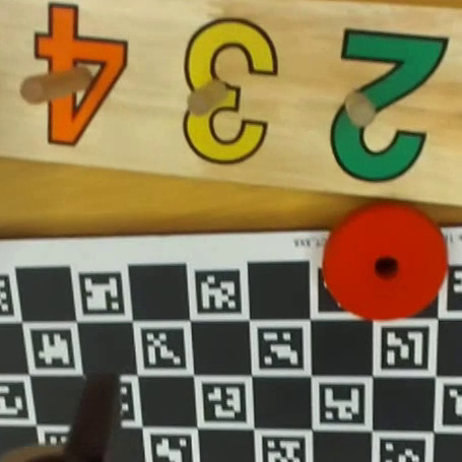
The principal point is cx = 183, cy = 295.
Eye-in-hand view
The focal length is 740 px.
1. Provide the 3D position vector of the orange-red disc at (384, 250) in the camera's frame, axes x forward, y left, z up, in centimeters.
(22.4, -6.1, 1.4)
